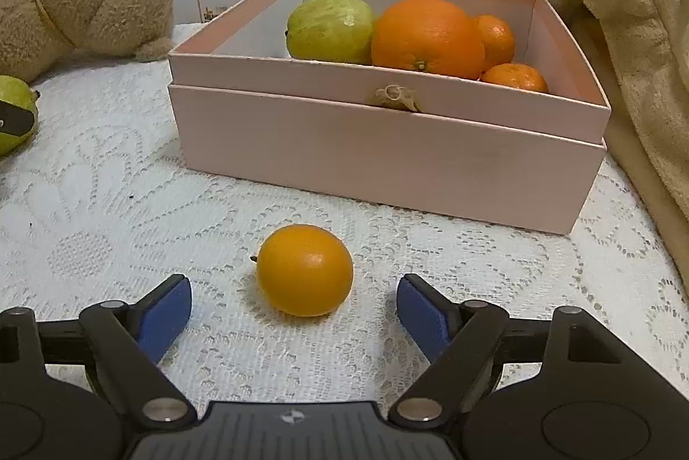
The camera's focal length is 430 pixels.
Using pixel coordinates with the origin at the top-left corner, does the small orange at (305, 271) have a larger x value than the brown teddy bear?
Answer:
yes
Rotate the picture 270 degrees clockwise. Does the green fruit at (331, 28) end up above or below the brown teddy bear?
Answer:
above
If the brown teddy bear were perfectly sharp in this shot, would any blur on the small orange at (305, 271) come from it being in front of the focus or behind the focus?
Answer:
in front of the focus
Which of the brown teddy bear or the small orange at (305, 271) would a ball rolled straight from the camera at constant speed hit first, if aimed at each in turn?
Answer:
the small orange
